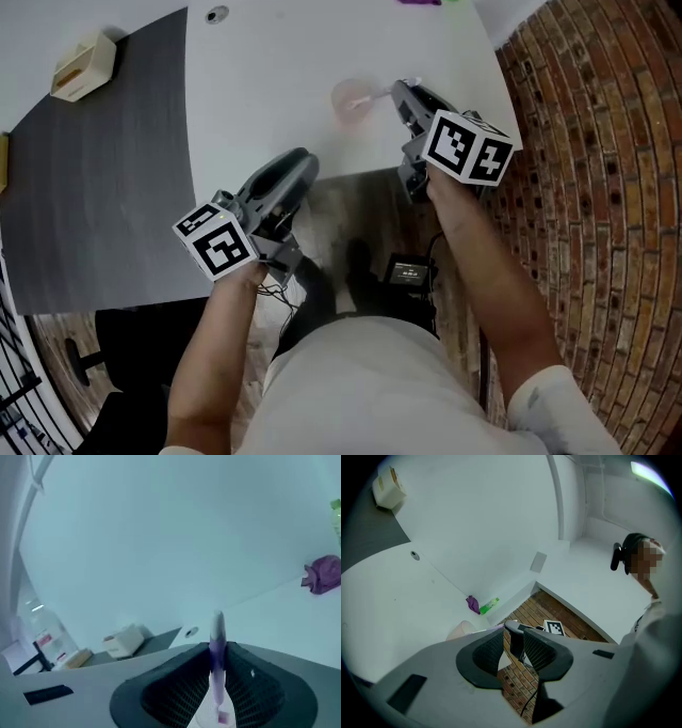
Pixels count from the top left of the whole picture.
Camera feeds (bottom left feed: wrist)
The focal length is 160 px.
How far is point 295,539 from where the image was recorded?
1.244ft

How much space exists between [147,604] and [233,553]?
1.526ft

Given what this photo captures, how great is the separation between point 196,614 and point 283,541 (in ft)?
1.467

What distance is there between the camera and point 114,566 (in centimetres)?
78.4

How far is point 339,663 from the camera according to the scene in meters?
0.150

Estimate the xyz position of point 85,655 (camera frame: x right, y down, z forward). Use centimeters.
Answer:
(-67.2, 49.6, 121.8)

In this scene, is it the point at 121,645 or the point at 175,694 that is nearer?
the point at 175,694

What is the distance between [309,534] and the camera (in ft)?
1.140

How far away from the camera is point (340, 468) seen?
170 millimetres

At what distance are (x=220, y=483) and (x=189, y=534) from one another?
21.0 cm

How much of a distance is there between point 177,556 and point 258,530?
0.318 metres

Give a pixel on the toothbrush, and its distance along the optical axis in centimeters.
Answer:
(215,657), 10.1 centimeters

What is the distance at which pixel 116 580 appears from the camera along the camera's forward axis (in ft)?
2.671

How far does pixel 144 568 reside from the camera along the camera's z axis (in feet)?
2.297

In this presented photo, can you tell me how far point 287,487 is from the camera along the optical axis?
0.329 m

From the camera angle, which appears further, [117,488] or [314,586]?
[117,488]

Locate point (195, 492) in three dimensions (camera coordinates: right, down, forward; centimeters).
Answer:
(7.3, -34.3, 48.0)

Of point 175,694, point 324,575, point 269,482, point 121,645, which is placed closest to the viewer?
point 175,694
